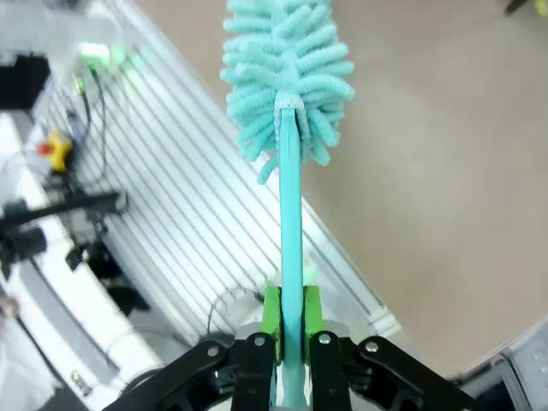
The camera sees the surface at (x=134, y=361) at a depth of twenty-five inches.
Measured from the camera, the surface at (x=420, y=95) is thirteen inches away.
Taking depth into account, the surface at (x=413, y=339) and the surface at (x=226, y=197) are sixteen inches apart.
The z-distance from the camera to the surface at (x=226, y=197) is twenty-three inches.
